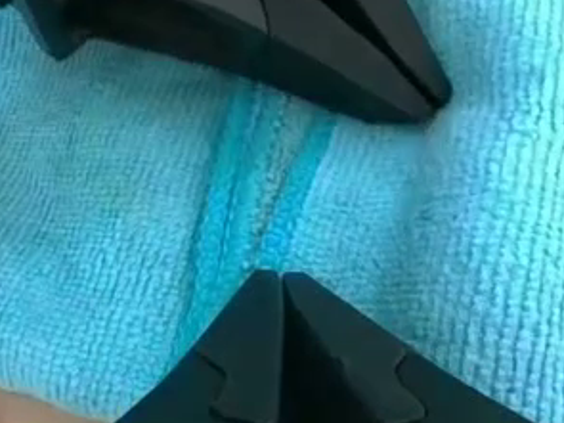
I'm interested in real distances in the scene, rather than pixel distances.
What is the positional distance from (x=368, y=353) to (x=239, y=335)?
0.016m

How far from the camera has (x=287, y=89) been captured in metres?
0.121

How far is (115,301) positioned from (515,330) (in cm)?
7.2

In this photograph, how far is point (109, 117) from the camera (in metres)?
0.133

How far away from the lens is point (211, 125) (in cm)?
12.7

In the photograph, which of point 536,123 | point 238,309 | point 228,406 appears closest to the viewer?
point 228,406

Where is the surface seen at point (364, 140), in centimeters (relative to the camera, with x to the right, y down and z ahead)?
(1.6, -1.4, 12.1)

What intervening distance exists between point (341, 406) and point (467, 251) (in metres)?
0.042

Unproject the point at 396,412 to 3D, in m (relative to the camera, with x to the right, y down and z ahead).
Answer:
(0.011, 0.019, 0.062)

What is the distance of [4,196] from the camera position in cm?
13.5

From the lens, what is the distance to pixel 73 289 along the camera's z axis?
12.5 cm

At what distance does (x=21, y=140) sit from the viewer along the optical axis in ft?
0.445

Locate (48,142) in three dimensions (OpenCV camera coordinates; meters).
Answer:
(-0.052, -0.015, 0.134)

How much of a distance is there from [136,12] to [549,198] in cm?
8.0

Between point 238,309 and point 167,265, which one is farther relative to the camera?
point 167,265

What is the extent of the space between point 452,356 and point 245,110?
6.1 centimetres

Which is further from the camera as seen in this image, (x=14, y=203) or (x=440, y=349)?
(x=14, y=203)

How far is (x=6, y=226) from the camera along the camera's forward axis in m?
0.132

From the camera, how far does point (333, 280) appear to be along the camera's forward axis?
0.366 ft

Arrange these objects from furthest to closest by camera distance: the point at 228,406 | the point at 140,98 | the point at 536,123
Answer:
the point at 140,98 > the point at 536,123 > the point at 228,406

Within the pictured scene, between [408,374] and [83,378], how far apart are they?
7.2 cm

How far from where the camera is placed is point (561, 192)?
0.343 feet

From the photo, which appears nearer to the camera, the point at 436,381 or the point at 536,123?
the point at 436,381
